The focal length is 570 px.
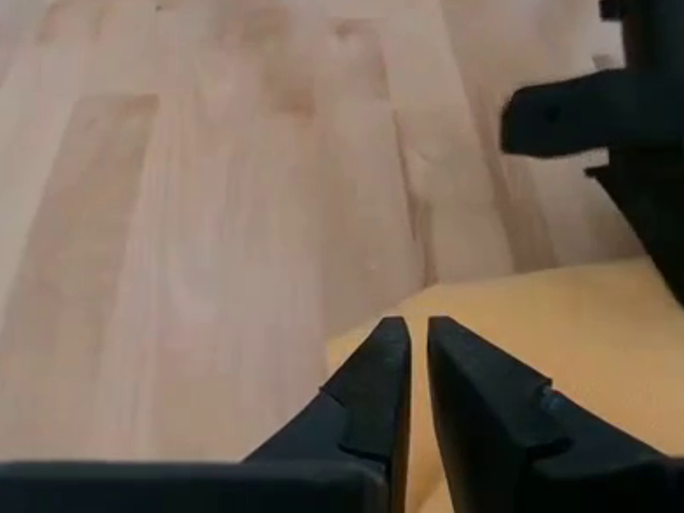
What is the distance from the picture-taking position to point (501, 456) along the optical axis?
66mm

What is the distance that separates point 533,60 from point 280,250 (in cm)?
22.7

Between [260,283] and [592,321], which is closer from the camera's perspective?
[592,321]

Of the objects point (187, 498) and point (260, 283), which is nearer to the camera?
point (187, 498)

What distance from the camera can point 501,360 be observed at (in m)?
0.084

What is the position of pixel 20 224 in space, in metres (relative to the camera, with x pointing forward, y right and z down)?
(0.283, -0.159, -0.016)

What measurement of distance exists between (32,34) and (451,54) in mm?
278

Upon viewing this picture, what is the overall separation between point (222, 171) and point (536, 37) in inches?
9.56

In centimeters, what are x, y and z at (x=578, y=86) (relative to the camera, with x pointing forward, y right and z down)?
(19.2, 8.2, -5.9)

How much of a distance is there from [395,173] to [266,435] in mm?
156

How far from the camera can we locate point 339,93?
0.348 meters

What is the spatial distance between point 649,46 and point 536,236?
0.333 ft

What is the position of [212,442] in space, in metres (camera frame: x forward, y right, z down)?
(0.221, -0.050, 0.072)

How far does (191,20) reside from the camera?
1.282 feet

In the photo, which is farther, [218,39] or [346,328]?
[218,39]

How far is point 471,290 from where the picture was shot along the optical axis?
9.39 inches

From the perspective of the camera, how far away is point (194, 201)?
29.4 centimetres

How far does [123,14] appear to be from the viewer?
0.392 metres

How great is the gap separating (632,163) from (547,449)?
207mm

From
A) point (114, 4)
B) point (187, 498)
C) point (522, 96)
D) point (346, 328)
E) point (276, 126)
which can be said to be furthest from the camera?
point (114, 4)

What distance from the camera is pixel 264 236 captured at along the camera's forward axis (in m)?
0.282

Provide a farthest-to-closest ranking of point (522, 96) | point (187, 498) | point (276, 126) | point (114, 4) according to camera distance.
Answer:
point (114, 4), point (276, 126), point (522, 96), point (187, 498)

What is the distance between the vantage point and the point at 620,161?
0.775ft
